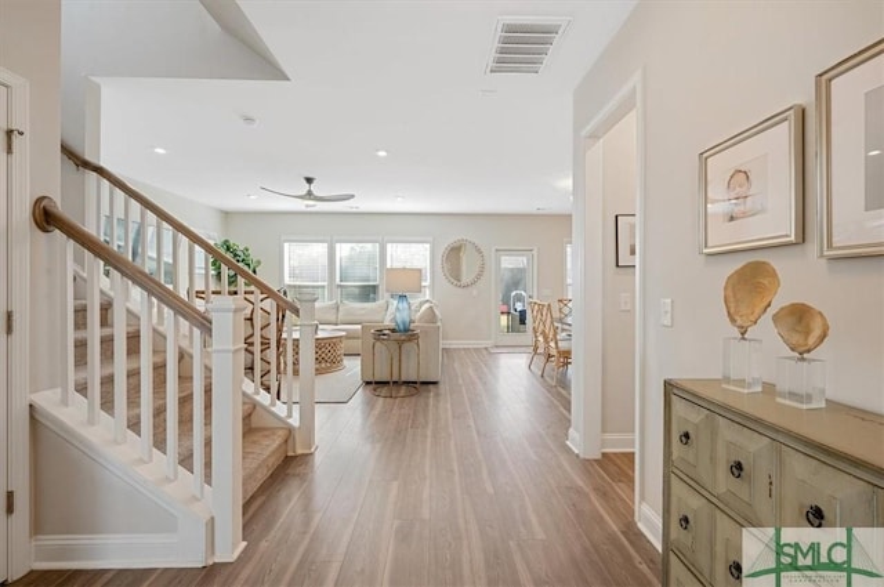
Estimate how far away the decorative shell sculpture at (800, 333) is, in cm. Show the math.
Endpoints: (784, 304), (817, 348)
Real size: about 13.8 cm
Size in pixels = sqrt((817 - 784)^2 + (348 - 304)^2) = 55 px
Focal length: about 430 px
Distance from the camera = focal length * real size / size in pixels = 430 * 13.8 / 55 = 107.9 cm
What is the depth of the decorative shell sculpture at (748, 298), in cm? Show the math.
Endpoints: (771, 264), (727, 317)
Real size: about 20.6 cm
Size in pixels = sqrt((771 - 727)^2 + (317 - 264)^2) = 69 px
Distance from the camera = focal length * real size / size in pixels = 430 * 20.6 / 69 = 128.4 cm
